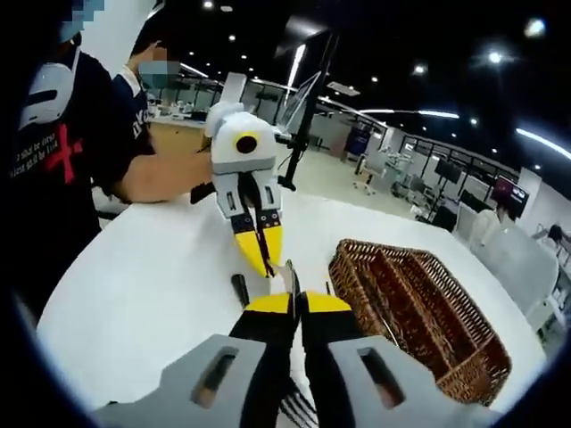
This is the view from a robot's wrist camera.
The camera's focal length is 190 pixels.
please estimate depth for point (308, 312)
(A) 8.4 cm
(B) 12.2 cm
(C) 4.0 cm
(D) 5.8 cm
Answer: A
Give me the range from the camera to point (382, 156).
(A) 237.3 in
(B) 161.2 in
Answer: B
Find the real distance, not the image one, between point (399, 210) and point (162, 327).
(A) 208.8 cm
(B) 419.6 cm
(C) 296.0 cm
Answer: B
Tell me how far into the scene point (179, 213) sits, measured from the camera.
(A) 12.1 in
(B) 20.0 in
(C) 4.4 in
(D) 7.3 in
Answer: A
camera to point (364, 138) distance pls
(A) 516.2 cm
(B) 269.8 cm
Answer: A
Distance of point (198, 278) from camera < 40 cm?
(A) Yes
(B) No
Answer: A
